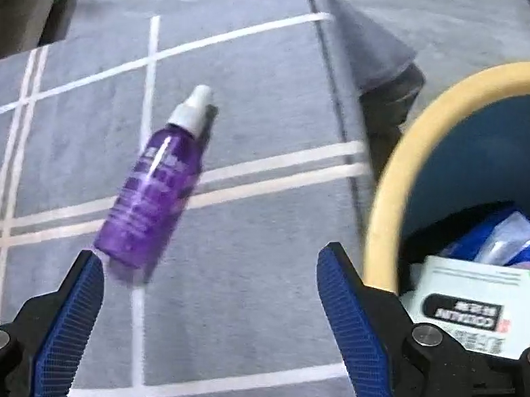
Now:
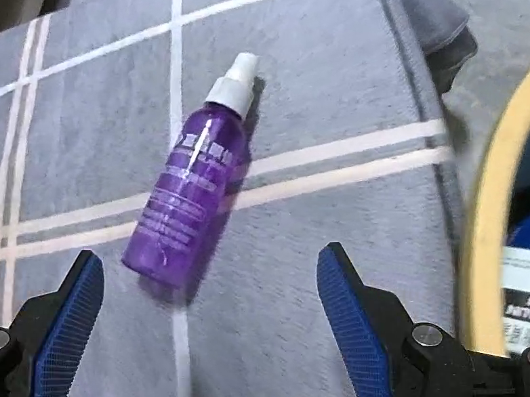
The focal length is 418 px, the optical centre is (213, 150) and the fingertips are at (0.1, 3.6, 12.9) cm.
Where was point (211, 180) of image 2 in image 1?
[167, 185]
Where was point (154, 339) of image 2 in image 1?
[116, 312]
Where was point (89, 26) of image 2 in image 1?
[80, 57]
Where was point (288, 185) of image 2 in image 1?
[229, 191]
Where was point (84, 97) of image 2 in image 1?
[73, 117]
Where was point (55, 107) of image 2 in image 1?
[49, 124]
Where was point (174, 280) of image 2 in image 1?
[135, 262]
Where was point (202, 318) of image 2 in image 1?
[155, 295]
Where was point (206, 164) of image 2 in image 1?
[164, 171]
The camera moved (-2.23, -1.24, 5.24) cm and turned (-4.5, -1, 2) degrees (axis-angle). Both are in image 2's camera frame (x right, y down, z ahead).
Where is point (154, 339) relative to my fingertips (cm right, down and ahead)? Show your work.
Match in image 1: (116, 312)
Lens distortion: significant, but it mostly cancels in the depth
Corrected for the turn = (116, 312) rotated by (4.5, 1, -2) degrees = (131, 278)
Disparity in y = 278 - 339 = -61 px
Pixels from centre = 278 - 150 = 128 px
Depth = (focal length * move down - pixels from centre * move ahead) / disparity = (418 * (-1.24) - 128 * 5.24) / (-61) = (-518.32 - 670.72) / (-61) = -1189.04 / (-61) = 19.5 cm
Right of the camera: about -3.0 cm
Down from the camera: about 9.6 cm
Offset = (right, down, depth) - fingertips = (-3.0, 9.6, 19.5) - (0.1, 3.6, 12.9) = (-3.1, 6.0, 6.6) cm
Between the fingers? no
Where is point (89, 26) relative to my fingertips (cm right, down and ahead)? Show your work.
Match in image 1: (80, 57)
Lens distortion: too large to triangulate
Depth by eye: about 29.6 cm
Right of the camera: about -9.4 cm
Down from the camera: about -9.4 cm
Offset = (right, down, depth) - fingertips = (-9.4, -9.4, 29.6) - (0.1, 3.6, 12.9) = (-9.5, -13.0, 16.7) cm
Between the fingers? no
